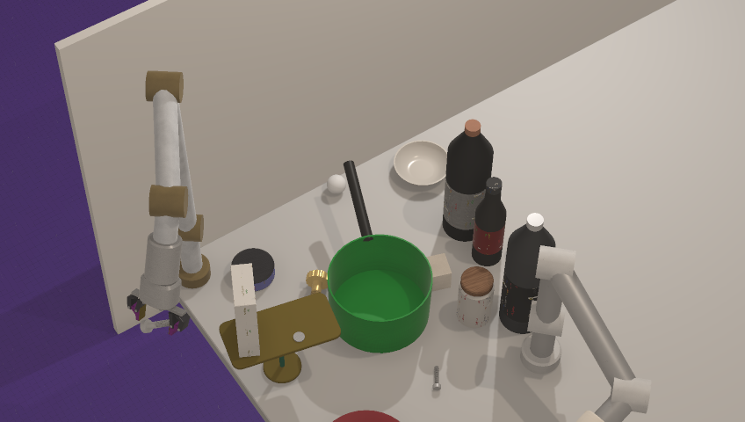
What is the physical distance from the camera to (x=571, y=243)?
337.4cm

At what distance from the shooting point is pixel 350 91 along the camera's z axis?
12.551ft

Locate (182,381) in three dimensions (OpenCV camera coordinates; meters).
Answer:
(-0.439, 0.392, 3.891)

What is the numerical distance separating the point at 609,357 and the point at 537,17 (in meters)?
1.37

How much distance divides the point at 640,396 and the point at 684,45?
1.10 meters

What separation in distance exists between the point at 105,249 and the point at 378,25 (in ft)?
2.54

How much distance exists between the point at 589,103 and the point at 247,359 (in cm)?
101.0

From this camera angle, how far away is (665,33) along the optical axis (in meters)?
3.72

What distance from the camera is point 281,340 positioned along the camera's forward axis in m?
3.08

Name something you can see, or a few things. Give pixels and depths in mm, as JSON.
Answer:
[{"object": "cube", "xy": [440, 272], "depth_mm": 3270}]

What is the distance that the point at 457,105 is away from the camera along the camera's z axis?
4.13 metres

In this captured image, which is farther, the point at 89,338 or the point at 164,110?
the point at 89,338

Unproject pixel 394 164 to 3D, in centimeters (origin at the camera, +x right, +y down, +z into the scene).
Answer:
(4.4, -9.4, 345.3)

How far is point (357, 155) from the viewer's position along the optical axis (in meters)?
4.03

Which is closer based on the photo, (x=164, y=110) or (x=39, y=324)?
(x=164, y=110)

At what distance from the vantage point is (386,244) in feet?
10.70

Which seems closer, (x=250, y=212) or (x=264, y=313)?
(x=264, y=313)

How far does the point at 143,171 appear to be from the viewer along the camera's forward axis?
3584mm
